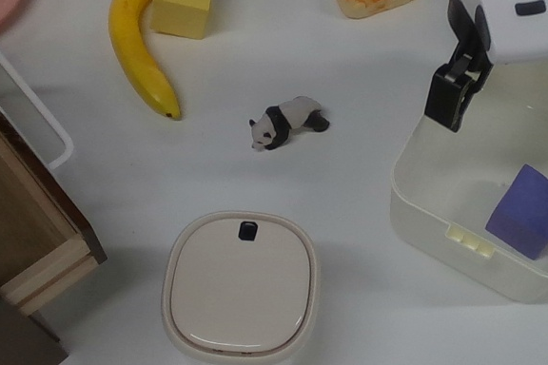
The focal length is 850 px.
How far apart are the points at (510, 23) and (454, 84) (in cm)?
10.4
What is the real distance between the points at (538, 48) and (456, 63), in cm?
11.4
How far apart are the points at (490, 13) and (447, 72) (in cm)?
10.2
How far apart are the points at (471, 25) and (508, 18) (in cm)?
7.0
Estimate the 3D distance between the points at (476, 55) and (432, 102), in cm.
5.7
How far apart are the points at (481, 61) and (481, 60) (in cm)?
0.2
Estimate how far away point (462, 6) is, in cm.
65.8
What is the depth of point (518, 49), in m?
0.596
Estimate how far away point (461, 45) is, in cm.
69.5
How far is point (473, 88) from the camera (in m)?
0.730
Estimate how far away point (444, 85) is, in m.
0.698
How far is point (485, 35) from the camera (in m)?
0.607
